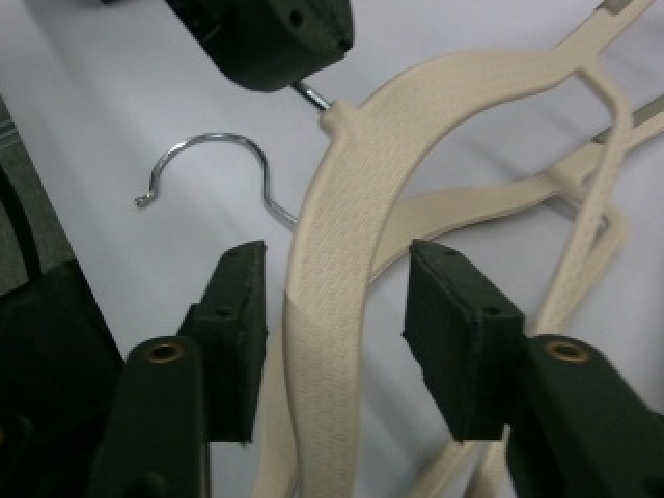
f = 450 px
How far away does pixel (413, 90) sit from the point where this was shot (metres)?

0.105m

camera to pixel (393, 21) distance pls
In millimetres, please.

230mm

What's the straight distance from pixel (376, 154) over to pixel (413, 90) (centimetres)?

2.0cm

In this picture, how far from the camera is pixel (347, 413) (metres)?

0.088m

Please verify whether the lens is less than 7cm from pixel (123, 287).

no

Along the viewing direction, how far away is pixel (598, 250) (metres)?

0.156m

